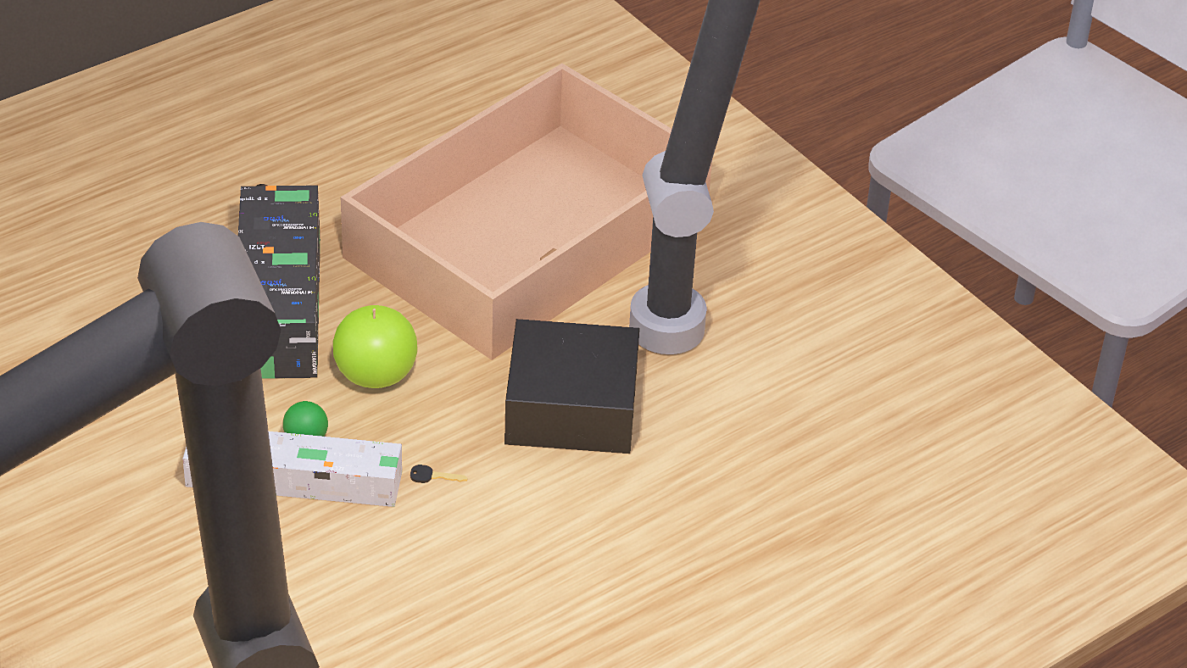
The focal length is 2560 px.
From this vantage point, how far off is the ball at (305, 420), in m? Just the number. -> 2.22
How far from the camera would you say the key at (428, 475) is, in m? Just the number. -> 2.22
In this image, is point (660, 119) over 5 m away from the camera? Write 1 for yes and 0 for no. -> 0
Tell me how far into the scene point (698, 408) sits, measured from the camera. Answer in m. Just the number. -> 2.30
Point (660, 119) is how far from the box at (571, 386), in m? Just the number. -> 0.47
